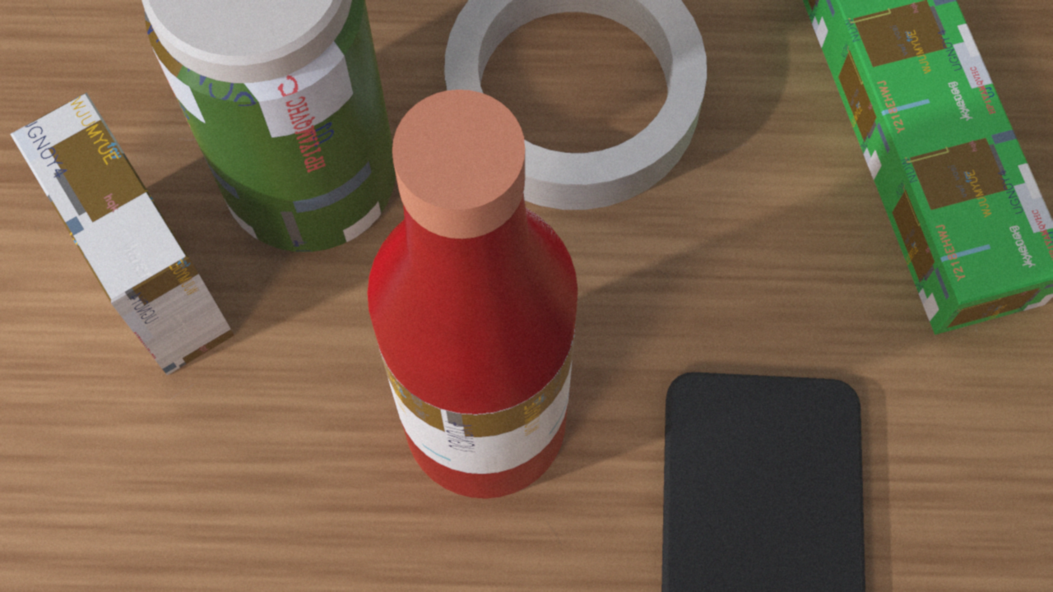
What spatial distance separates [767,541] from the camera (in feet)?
1.73

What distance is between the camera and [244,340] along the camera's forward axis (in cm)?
56.3

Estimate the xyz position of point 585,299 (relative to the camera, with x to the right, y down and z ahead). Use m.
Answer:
(0.023, 0.001, 0.568)

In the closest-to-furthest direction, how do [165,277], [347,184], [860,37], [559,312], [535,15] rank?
[559,312] → [165,277] → [347,184] → [860,37] → [535,15]

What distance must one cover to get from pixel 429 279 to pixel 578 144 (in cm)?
22.5

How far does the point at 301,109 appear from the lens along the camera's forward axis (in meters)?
0.47

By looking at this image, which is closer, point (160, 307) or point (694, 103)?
point (160, 307)

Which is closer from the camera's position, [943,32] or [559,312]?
[559,312]

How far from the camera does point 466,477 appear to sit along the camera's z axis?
20.15 inches

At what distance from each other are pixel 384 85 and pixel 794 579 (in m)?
0.25

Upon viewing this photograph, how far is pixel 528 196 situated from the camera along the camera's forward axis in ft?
1.90

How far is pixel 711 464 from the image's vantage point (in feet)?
1.76

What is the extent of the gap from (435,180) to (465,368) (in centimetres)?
8.5

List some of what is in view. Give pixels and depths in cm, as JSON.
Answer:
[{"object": "bottle", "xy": [473, 302], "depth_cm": 38.2}]

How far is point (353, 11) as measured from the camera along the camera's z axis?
0.46 metres

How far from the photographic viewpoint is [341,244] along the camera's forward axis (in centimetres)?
57.0

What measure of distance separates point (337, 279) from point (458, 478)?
0.332ft

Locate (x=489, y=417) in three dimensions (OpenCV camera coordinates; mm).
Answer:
(-11, 36, 438)
